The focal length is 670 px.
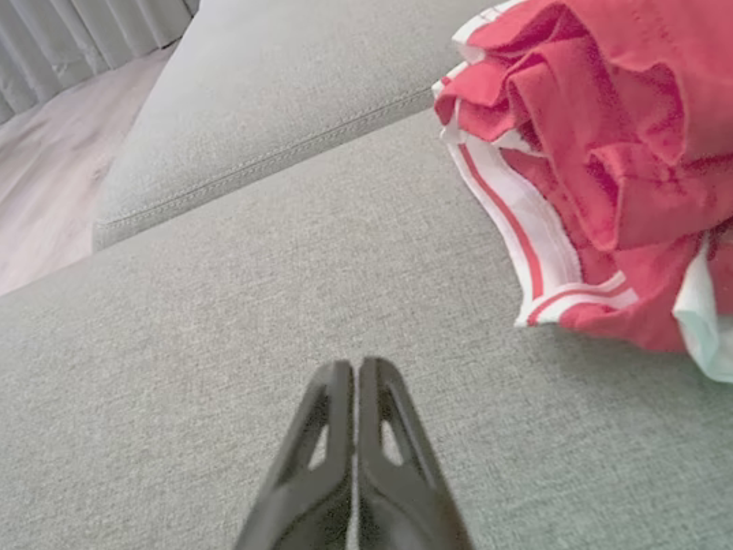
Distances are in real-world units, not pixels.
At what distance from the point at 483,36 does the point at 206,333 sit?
15.2cm

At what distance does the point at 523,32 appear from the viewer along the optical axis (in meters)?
0.200

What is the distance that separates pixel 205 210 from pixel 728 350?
0.315 m

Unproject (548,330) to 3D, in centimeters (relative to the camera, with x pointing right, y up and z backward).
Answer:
(5.5, -1.7, -20.5)

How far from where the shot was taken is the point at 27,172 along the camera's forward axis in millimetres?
2420

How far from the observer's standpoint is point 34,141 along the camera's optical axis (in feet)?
9.252

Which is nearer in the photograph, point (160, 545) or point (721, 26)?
point (721, 26)

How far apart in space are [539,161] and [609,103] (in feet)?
0.226

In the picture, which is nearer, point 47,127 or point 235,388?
point 235,388

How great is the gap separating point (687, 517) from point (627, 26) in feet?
0.375

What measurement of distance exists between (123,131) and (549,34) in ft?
7.759

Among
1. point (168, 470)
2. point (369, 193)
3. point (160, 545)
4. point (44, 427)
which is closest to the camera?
point (160, 545)

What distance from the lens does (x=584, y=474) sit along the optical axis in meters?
0.164

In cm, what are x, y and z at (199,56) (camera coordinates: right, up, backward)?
(-21.3, 27.8, -87.6)

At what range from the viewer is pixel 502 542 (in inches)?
6.19

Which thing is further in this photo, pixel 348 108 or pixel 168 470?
pixel 348 108

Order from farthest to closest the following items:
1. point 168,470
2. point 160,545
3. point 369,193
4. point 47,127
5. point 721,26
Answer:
1. point 47,127
2. point 369,193
3. point 168,470
4. point 160,545
5. point 721,26

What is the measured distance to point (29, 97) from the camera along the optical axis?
3589 millimetres

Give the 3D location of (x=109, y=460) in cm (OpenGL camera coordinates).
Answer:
(-9.0, -6.5, -22.7)

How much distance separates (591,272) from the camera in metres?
0.195

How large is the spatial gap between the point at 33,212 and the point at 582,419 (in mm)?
2093

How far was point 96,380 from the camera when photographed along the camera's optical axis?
273 millimetres

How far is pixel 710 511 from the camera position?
0.485ft
